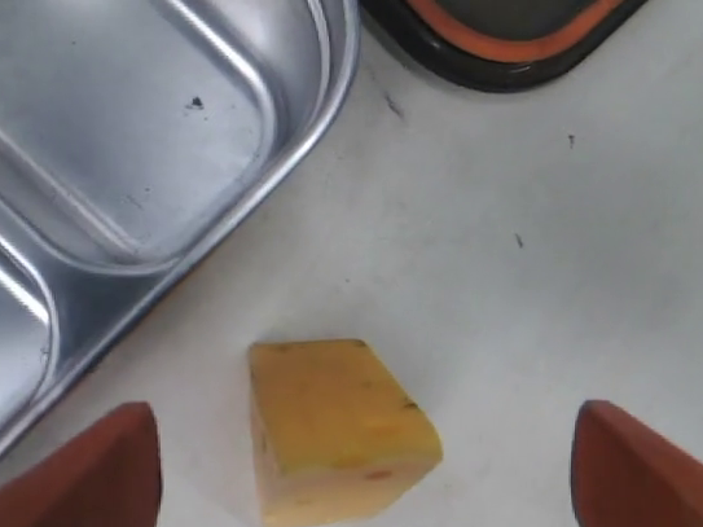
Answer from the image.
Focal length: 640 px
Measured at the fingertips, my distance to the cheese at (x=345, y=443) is 0.007 meters.
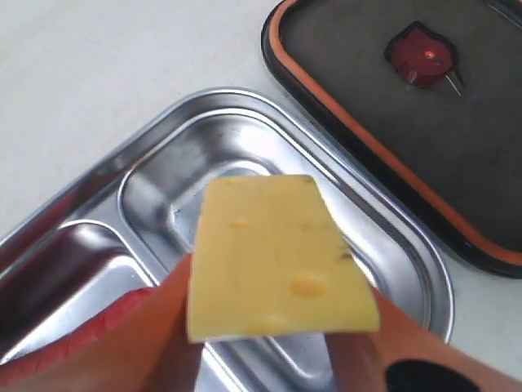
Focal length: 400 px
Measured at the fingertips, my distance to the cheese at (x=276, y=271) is 0.046 meters.
